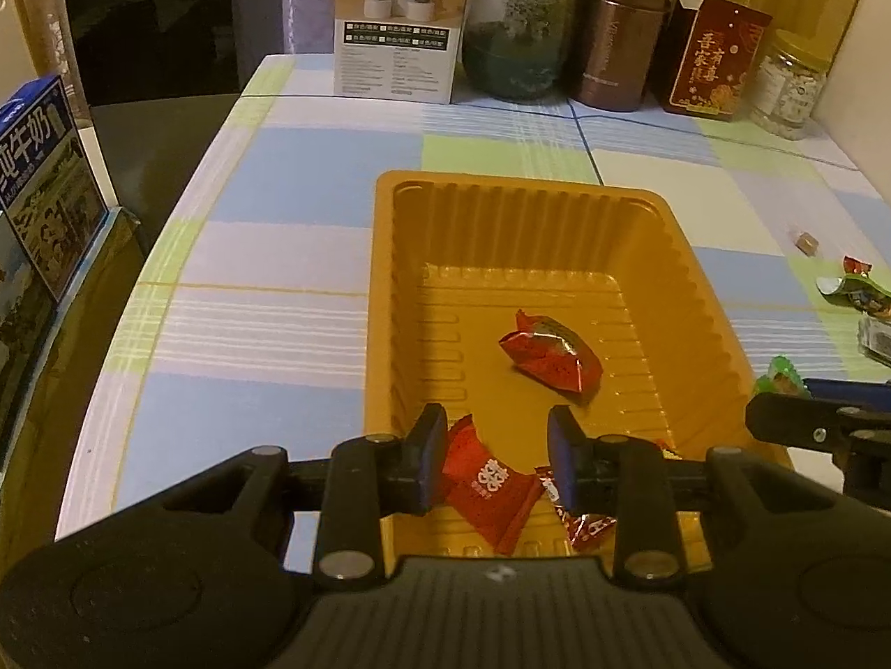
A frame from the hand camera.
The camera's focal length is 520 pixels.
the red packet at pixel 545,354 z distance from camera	30.7cm.
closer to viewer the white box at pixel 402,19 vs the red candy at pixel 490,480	The red candy.
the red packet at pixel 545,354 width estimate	3.6cm.
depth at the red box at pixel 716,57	57.1cm.
